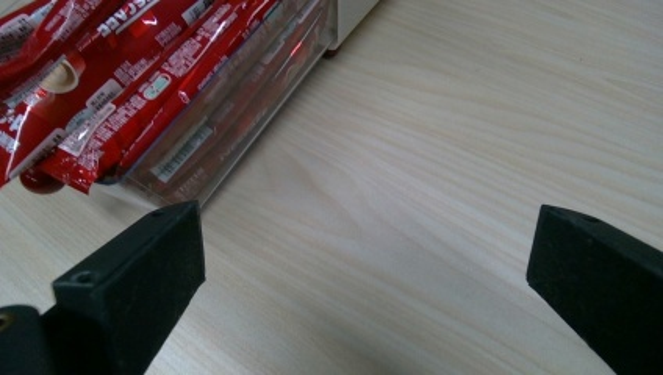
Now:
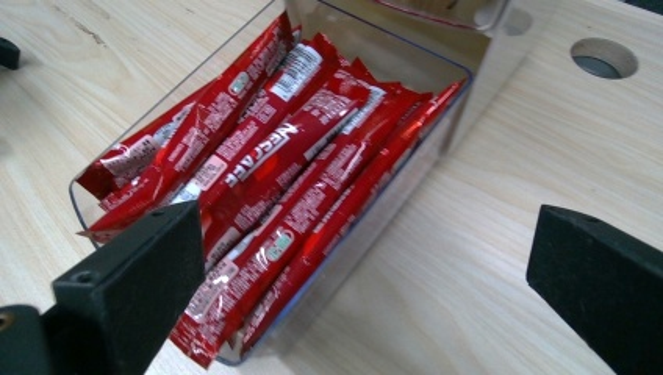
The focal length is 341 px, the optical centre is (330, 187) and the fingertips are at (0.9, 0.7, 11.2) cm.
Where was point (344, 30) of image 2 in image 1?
out of view
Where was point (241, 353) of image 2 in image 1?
[118, 176]
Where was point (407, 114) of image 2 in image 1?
out of view
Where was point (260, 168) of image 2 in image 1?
[135, 24]
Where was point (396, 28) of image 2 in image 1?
out of view
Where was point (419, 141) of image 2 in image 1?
[294, 2]
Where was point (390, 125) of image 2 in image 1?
out of view
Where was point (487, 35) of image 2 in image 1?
out of view
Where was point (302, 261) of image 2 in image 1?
[178, 96]
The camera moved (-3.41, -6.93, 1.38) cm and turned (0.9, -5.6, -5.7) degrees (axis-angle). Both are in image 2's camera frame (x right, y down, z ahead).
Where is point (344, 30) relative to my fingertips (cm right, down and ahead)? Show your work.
In image 1: out of view, so can't triangulate
Depth by eye ≈ 19.2 cm
Right of the camera = (x - centre x) * depth / focal length = (344 - 330) * 19.2 / 341 = 0.8 cm
Down from the camera = (y - centre y) * depth / focal length = (30 - 187) * 19.2 / 341 = -8.8 cm
Offset = (right, down, depth) - fingertips = (0.8, -8.8, 19.2) - (0.9, 0.7, 11.2) = (-0.1, -9.5, 8.0) cm
Between the fingers? no
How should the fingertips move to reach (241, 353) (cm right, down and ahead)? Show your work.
In image 1: (118, 176)
Lens distortion: small
Without the rotation = (118, 176) rotated by (-0.9, 5.6, 5.7) degrees = (164, 164)
Parallax in y = 164 - 353 = -189 px
Pixels from centre = 164 - 187 = -23 px
Depth = (focal length * move down - pixels from centre * move ahead) / parallax = (341 * (-6.93) - (-23) * 1.38) / (-189) = (-2363.13 - (-31.74)) / (-189) = -2331.39 / (-189) = 12.3 cm
Right of the camera = (x - centre x) * depth / focal length = (241 - 330) * 12.3 / 341 = -3.2 cm
Down from the camera = (y - centre y) * depth / focal length = (353 - 187) * 12.3 / 341 = 6.0 cm
Offset = (right, down, depth) - fingertips = (-3.2, 6.0, 12.3) - (0.9, 0.7, 11.2) = (-4.1, 5.3, 1.1) cm
Between the fingers? no
